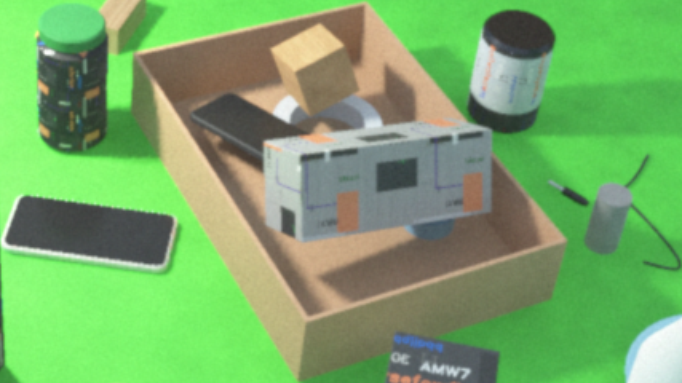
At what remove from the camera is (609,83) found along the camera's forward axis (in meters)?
1.694

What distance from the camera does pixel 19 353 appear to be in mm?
1330

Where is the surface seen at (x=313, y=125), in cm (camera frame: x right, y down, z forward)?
(-2.7, -6.7, 158.6)

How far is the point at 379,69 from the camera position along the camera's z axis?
1633 mm

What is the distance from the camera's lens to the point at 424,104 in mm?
1563

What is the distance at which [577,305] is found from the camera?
1.442 metres

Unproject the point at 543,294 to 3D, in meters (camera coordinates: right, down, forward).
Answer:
(0.185, 0.094, 1.433)

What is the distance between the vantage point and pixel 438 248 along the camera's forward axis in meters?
1.474

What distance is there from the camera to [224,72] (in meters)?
1.595

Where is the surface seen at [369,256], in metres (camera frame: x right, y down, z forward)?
(0.027, 0.060, 1.456)

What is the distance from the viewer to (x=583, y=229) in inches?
59.81

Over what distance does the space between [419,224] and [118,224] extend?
10.94 inches

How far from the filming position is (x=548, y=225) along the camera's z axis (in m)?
1.408
